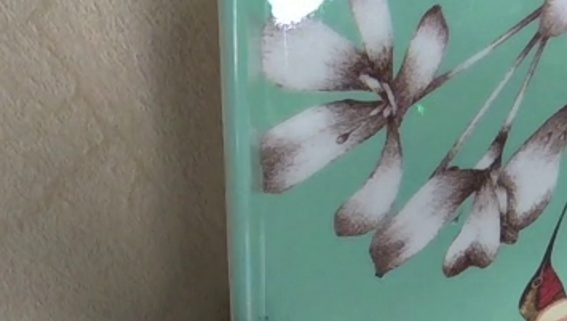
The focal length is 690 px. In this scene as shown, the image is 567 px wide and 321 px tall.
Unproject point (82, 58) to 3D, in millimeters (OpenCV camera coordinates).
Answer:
(-32, -16, 111)

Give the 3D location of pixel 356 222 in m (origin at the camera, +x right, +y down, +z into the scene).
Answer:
(0.015, 0.013, 0.142)

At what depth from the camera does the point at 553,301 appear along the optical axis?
184 millimetres

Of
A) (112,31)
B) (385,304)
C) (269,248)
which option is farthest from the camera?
(385,304)

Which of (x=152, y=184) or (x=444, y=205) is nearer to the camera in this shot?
(x=152, y=184)

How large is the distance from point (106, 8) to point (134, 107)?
0.056 ft

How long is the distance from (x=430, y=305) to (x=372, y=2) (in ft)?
0.260

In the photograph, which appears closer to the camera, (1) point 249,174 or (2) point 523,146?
(1) point 249,174

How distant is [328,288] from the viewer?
0.485 ft

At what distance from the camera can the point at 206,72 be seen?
12.0 cm

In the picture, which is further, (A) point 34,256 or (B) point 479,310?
(B) point 479,310

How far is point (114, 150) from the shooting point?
12.0cm

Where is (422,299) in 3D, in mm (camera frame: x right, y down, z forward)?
(33, 33, 162)

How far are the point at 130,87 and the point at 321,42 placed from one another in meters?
0.033

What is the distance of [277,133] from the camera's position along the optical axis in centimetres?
12.5

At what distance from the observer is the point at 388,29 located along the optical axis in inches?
4.90

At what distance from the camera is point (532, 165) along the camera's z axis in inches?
6.09

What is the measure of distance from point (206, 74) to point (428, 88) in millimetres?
43

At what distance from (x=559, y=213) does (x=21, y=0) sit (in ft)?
0.423

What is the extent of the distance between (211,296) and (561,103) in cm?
8.5

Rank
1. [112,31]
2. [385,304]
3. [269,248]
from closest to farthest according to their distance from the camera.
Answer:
[112,31], [269,248], [385,304]

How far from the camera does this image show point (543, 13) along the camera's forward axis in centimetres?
13.5

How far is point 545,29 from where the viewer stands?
0.137m
